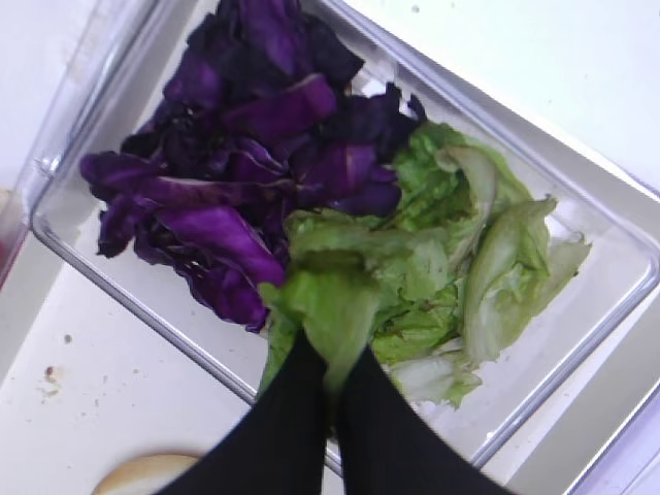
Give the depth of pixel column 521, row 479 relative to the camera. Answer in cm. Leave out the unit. 23.4
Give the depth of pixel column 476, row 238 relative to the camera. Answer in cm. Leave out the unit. 19.7
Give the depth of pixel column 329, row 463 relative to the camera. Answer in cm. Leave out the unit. 24.7
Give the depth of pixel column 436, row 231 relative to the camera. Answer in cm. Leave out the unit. 19.0
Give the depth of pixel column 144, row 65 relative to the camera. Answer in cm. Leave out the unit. 23.0
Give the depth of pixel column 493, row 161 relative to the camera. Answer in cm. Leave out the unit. 18.3
